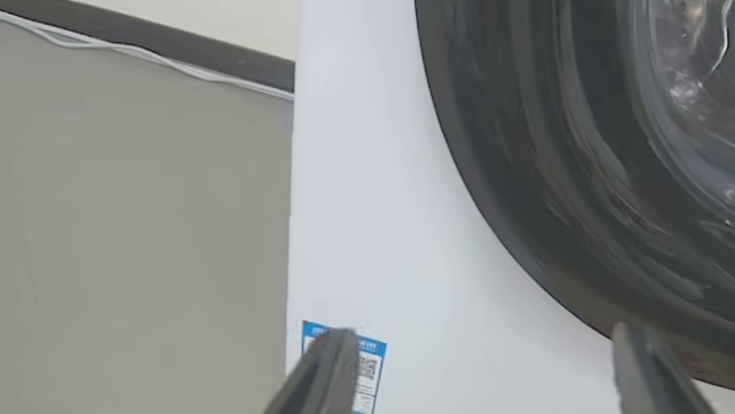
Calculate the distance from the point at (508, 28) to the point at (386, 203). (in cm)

~15.1 cm

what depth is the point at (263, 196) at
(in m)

Estimated at 0.823 m.

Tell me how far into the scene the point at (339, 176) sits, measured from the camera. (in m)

I'd estimate 0.425 m.

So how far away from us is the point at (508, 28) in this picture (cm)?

31.4 cm.

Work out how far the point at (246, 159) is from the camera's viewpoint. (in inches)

Around 34.5 in.

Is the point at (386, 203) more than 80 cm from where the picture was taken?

no

